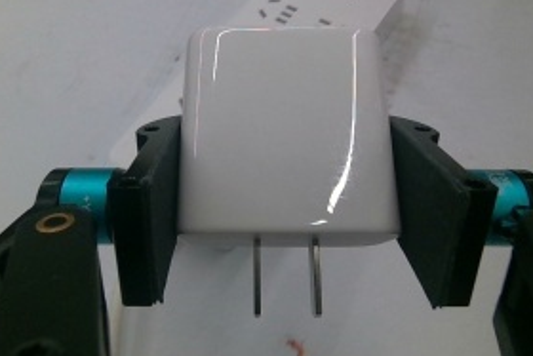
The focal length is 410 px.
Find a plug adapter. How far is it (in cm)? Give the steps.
Pixel: (288, 160)
Endpoints: (289, 29), (289, 244)
Span in pixels = 244 − 29 = 215 px
True span ≈ 5.1 cm
Depth = focal length × true span / span in pixels = 410 × 5.1 / 215 = 9.7 cm
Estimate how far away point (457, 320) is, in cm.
19.3
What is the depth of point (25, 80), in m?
0.316
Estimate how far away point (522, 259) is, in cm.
6.7
